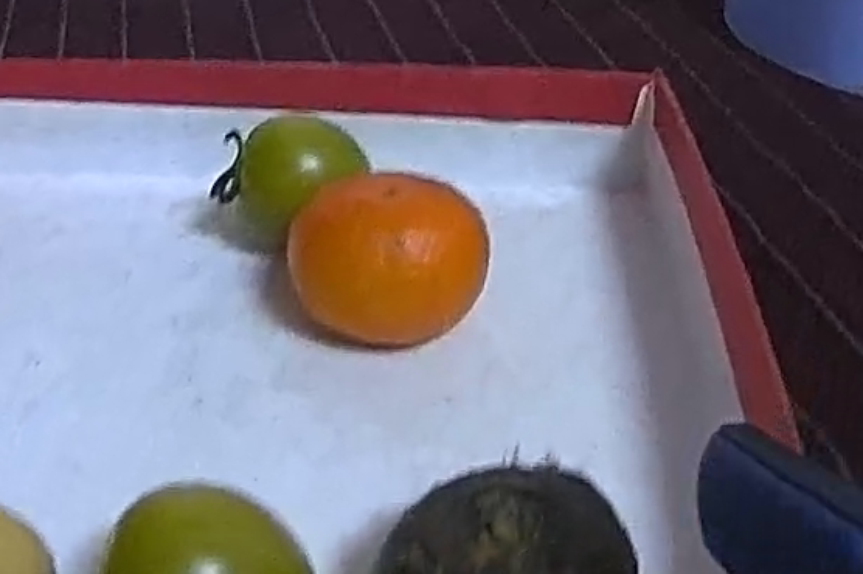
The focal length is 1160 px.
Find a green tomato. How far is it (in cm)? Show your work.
Position in the image: (301, 172)
Edges: (228, 207), (335, 124)
Span in pixels = √((335 − 228)² + (207 − 124)²) = 135 px
Real span ≈ 3.3 cm
Depth = focal length × real span ÷ span in pixels = 1160 × 3.3 ÷ 135 = 28.4 cm
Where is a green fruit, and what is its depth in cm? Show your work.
Position in the image: (208, 554)
Edges: (105, 547), (311, 566)
Span in pixels = √((311 − 105)² + (566 − 547)²) = 207 px
Real span ≈ 3.2 cm
Depth = focal length × real span ÷ span in pixels = 1160 × 3.2 ÷ 207 = 17.9 cm
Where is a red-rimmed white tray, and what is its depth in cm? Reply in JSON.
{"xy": [717, 259], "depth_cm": 23.5}
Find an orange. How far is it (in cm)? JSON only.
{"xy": [382, 259], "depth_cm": 24.5}
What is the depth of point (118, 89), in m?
0.326
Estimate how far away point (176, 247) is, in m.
0.299
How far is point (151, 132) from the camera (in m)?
0.328
